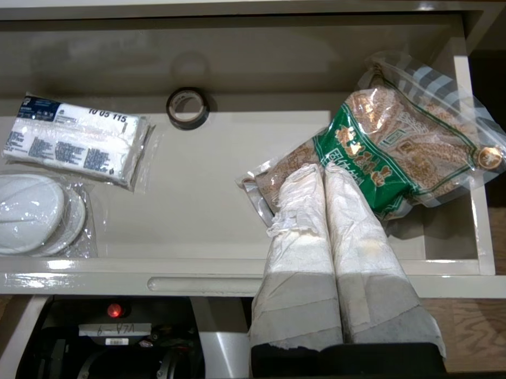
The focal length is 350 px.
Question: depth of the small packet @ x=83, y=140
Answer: It's roughly 48.8 cm from the lens.

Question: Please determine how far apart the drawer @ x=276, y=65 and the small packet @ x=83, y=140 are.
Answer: About 29.0 cm, straight-line.

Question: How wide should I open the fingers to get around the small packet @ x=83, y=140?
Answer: Something like 9.2 cm.

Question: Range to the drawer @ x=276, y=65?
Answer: It's roughly 46.4 cm from the lens.

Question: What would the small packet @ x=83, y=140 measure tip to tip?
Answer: 19.3 cm or so.

